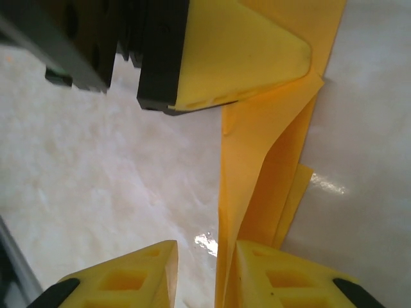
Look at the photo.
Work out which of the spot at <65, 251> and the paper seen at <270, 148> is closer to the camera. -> The paper seen at <270, 148>
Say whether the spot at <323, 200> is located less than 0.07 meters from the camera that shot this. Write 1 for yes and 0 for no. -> 0
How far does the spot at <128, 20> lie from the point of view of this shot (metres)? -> Approximately 0.097 meters
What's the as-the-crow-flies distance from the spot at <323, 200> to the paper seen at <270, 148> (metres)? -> Approximately 0.031 meters
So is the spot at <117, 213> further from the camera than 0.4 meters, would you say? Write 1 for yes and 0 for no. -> 0
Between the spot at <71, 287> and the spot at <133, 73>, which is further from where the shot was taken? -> The spot at <133, 73>
